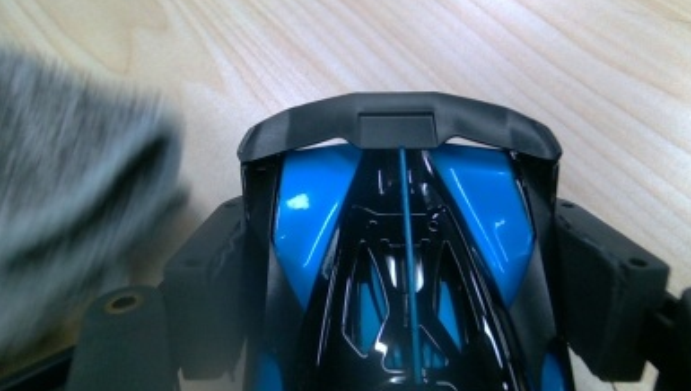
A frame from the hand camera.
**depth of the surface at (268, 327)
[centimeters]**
The distance between the lens and the surface at (268, 327) is 7.2 centimeters.

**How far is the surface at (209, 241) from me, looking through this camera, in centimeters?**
The surface at (209, 241) is at a depth of 7.2 centimeters.

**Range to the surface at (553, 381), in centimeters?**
Looking through the camera, the surface at (553, 381) is about 6.7 centimeters away.

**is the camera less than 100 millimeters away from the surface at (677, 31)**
Nope.

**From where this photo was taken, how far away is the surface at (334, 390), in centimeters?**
The surface at (334, 390) has a depth from the camera of 6.8 centimeters.

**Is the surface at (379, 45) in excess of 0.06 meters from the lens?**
Yep.

